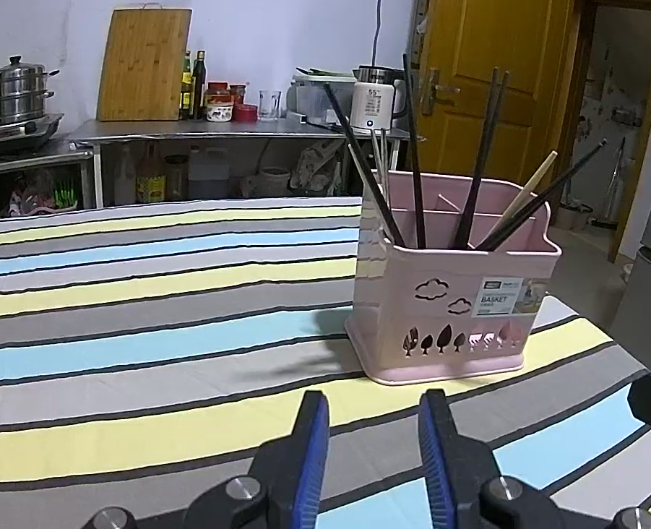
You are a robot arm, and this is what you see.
Say the depth of the pink utensil basket at column 449, row 298. Answer: Maybe 30.5 centimetres.
How far from the camera would you say pixel column 42, row 204 is? Answer: It's 113.8 centimetres away.
How far away does pixel column 100, row 504 sit from the point where this was shot? Answer: Roughly 20.1 centimetres from the viewpoint.
Say the depth of the striped tablecloth at column 88, row 342. Answer: About 33.5 centimetres.
Give the pixel coordinates of a steel counter. Answer: column 233, row 131
Which one is deeper in the image, pixel column 188, row 119 or the steamer pot? Answer: My answer is pixel column 188, row 119.
